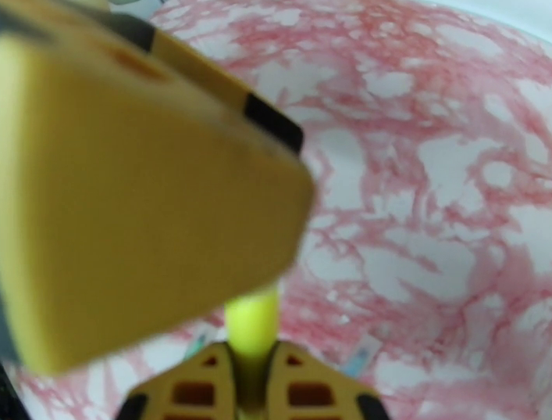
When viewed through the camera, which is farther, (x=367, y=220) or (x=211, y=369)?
(x=367, y=220)

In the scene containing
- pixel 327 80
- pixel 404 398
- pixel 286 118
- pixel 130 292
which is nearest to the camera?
pixel 130 292

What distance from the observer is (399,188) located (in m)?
0.239

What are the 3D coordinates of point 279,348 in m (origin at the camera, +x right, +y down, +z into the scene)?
(0.001, 0.037, 0.081)

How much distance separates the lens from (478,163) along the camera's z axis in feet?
0.736

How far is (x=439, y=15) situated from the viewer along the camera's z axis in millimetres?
302

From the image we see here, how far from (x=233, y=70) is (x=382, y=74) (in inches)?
6.74

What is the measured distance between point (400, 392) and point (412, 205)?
13.6cm

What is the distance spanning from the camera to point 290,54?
1.114 feet

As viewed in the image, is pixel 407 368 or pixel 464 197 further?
pixel 464 197

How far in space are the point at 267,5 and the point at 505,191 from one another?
395mm

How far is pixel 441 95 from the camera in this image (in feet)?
0.851

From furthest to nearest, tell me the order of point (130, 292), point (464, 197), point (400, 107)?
point (400, 107), point (464, 197), point (130, 292)

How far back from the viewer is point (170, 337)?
0.797ft

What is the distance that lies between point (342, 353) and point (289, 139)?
0.537 feet

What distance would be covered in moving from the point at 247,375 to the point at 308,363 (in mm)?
19

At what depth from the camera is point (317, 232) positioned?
0.806ft

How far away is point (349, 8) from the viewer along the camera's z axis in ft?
1.143

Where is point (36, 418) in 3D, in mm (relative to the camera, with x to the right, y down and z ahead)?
(-286, 259, 242)

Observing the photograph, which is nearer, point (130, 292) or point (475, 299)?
point (130, 292)

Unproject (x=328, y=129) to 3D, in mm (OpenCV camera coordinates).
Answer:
(47, -71, 282)

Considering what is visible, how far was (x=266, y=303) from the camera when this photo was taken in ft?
0.262
